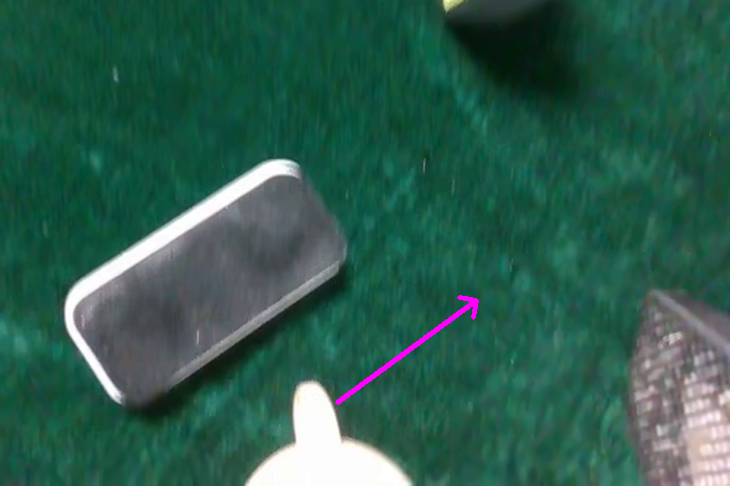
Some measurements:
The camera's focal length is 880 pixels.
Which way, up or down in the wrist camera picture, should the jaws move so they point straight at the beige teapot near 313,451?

Down.

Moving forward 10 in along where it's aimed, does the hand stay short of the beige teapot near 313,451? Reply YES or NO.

NO

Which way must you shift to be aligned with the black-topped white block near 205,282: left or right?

That's left.

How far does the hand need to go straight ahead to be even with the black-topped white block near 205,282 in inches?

About 9.6 in along the axis.

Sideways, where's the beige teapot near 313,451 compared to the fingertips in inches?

Just about 0.7 in right.

